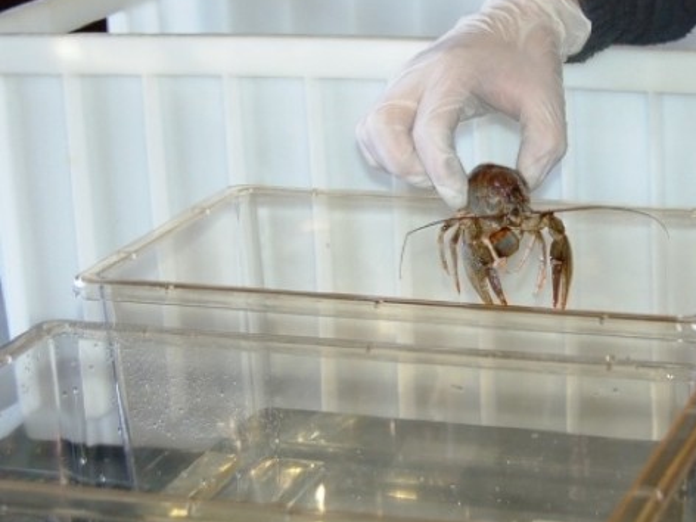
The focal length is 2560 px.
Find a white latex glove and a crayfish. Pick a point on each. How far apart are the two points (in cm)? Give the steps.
White latex glove: pixel (481, 86), depth ~ 149.8 cm
Crayfish: pixel (505, 235), depth ~ 147.7 cm
Gap across the image ~ 8.8 cm
Depth gap = 149.8 - 147.7 = 2.1 cm
Distance = sqrt(gap across the image**2 + depth gap**2) = sqrt(8.8**2 + 2.1**2) = 9.0 cm
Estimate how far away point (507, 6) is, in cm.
157.1
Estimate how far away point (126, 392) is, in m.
1.376
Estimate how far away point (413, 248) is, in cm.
151.6
